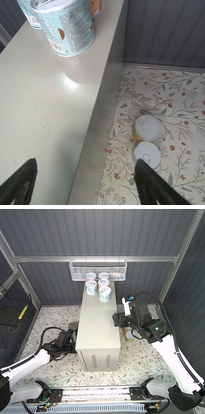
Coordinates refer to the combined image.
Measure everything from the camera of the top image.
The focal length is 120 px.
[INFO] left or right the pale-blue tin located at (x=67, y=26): Left
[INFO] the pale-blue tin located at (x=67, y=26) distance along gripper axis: 10.9cm
